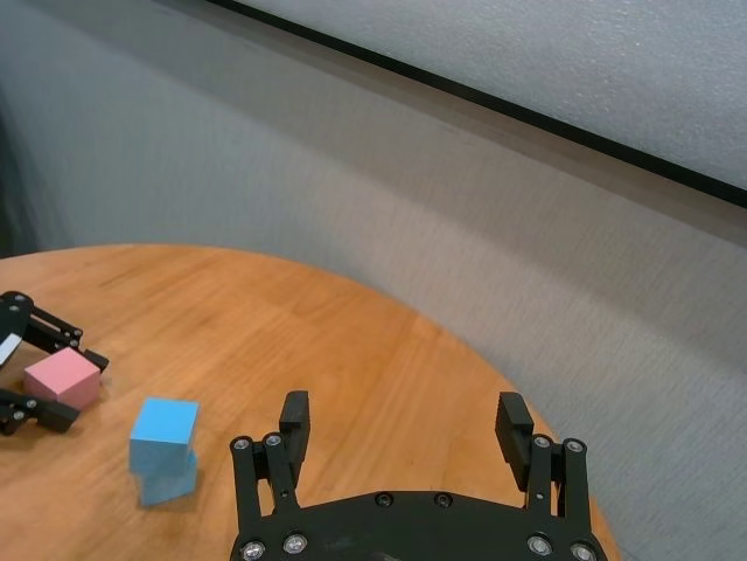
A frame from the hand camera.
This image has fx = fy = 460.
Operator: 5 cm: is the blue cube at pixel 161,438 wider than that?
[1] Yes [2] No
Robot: 2
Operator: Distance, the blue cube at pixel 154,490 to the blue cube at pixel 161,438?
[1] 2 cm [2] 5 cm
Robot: 2
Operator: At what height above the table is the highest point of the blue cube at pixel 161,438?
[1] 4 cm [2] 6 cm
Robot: 2
